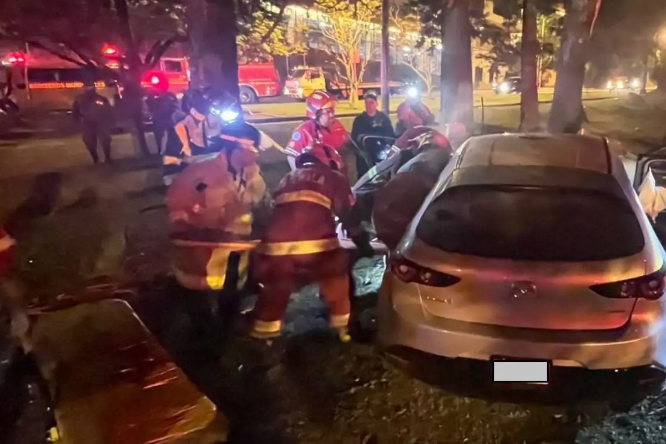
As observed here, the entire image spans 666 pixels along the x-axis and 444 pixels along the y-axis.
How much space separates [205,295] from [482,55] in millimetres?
3534

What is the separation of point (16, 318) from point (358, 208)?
2688 millimetres

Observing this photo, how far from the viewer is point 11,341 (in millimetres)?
4535

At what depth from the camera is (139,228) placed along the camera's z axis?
6.05m

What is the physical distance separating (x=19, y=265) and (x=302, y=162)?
10.2 ft

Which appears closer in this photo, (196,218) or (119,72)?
(196,218)

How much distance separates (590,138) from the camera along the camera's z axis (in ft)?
13.3

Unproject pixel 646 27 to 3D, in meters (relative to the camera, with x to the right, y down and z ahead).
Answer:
(2.94, -1.82, 5.98)

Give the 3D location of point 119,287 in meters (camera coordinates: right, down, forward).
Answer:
(-1.87, 0.57, 5.59)

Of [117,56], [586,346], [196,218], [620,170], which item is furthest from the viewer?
[117,56]

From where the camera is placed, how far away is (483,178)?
3525 mm

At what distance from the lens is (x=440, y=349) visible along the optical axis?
10.2 feet

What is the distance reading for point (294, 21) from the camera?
5.66 meters

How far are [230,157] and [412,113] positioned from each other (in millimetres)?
2204

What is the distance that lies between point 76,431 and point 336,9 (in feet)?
13.5

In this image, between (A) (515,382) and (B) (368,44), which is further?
(B) (368,44)

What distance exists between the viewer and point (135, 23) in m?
5.42

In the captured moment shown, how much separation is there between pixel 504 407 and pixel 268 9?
3.86 metres

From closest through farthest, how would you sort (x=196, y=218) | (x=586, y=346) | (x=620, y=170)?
(x=586, y=346) < (x=620, y=170) < (x=196, y=218)

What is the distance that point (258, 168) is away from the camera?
5.12 m

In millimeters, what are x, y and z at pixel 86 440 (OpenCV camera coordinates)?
(-1216, 1081, 3152)

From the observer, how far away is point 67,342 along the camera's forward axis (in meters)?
3.95
